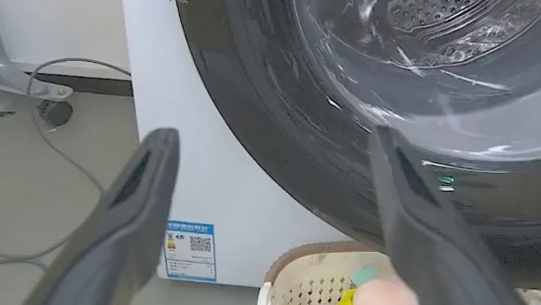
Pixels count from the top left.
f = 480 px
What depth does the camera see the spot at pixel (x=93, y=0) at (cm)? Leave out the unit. 99.7
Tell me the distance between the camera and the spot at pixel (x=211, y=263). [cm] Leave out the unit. 64.0
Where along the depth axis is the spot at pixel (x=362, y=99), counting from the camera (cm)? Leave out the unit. 48.9
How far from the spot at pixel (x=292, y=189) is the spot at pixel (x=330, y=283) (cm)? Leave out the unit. 16.5
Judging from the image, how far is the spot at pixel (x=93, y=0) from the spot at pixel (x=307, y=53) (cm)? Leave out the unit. 71.4
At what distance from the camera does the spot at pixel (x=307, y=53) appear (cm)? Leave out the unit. 45.4
